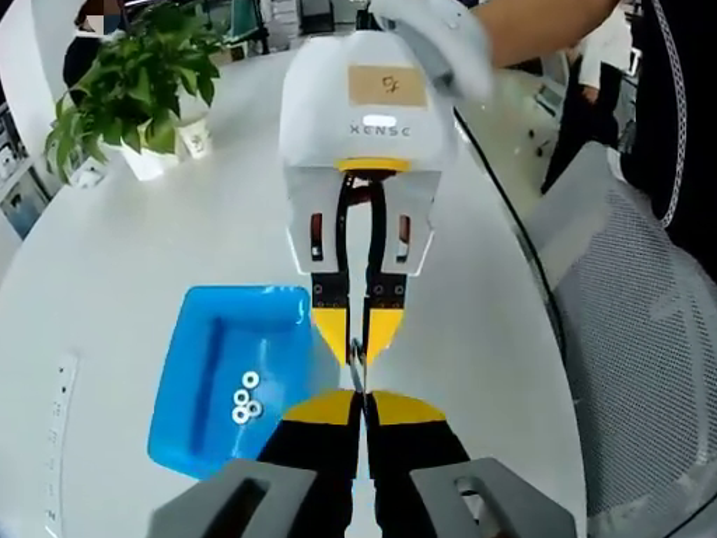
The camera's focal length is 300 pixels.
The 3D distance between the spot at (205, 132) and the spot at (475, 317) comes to 56.3 cm.
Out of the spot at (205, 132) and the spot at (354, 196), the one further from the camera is the spot at (205, 132).
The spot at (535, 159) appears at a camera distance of 178.3 cm.
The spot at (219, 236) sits 36.5 cm from the camera.
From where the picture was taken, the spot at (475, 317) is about 27.6 cm away.
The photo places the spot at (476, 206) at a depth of 37.5 cm.
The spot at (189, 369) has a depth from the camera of 22.8 cm.
